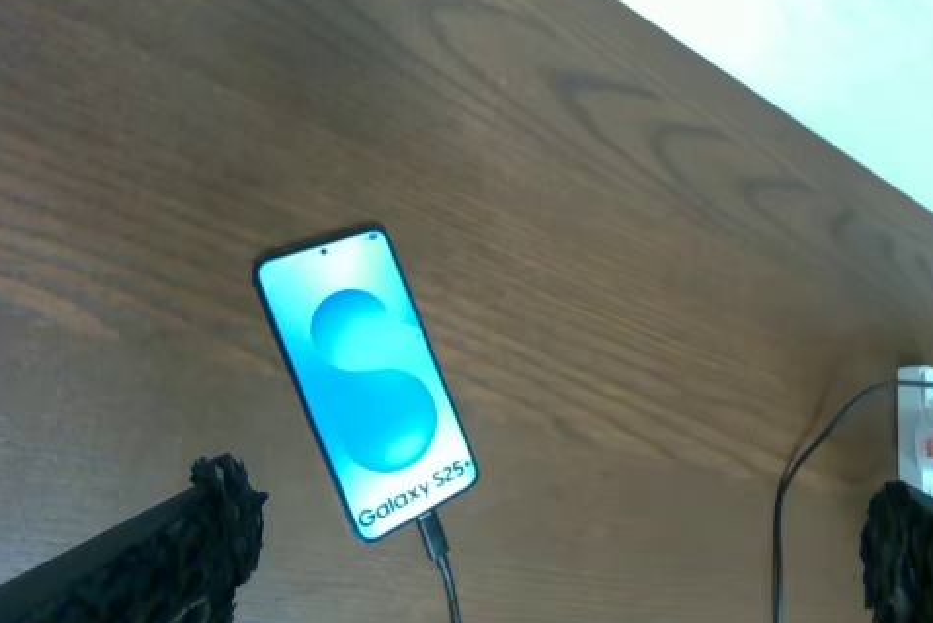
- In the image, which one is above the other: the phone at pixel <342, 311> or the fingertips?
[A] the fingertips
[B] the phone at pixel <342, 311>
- B
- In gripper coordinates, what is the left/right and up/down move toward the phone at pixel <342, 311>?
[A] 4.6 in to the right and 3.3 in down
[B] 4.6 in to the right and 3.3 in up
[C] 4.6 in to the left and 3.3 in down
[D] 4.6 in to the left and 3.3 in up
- C
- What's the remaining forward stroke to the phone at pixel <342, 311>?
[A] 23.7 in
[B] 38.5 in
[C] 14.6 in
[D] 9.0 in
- D
